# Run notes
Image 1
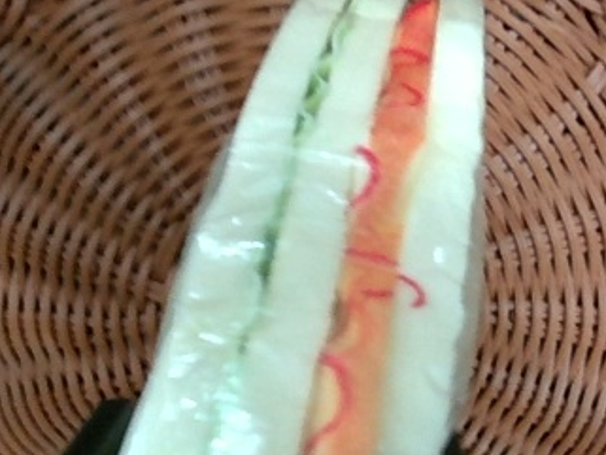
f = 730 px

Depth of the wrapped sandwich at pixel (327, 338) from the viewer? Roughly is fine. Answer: 13 cm
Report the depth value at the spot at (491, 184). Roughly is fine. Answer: 20 cm
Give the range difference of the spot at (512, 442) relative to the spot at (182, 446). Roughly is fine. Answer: 10 cm
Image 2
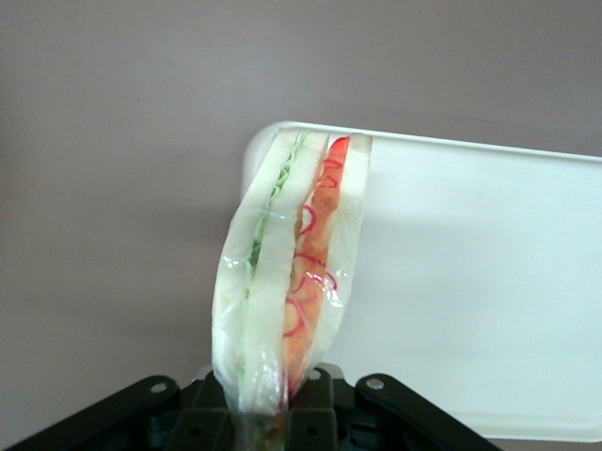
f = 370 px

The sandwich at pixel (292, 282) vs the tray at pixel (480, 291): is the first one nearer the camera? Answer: Yes
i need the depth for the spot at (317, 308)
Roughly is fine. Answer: 11 cm
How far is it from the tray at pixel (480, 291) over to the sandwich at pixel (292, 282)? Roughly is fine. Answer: 26 cm
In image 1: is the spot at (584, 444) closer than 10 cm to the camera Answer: No
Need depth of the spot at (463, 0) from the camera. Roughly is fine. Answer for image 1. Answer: 18 cm
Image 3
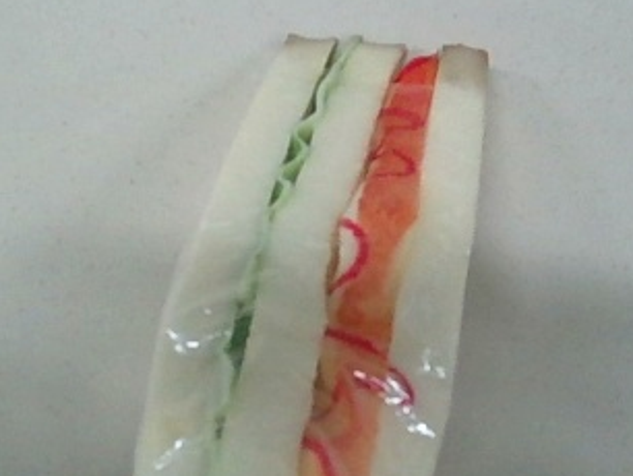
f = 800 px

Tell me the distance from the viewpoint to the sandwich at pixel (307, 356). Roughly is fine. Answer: 12 cm
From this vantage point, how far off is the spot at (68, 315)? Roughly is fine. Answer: 20 cm
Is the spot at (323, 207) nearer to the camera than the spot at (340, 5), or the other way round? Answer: The spot at (323, 207)
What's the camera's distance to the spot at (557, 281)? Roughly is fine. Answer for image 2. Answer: 32 cm
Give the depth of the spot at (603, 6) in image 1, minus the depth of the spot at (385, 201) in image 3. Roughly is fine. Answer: 4 cm
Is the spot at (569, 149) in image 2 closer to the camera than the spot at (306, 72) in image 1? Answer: No
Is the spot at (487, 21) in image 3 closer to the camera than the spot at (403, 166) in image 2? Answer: Yes
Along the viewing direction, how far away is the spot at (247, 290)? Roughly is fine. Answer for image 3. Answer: 13 cm
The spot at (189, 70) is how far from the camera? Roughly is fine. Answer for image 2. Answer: 27 cm
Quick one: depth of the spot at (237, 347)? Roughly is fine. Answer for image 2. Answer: 11 cm
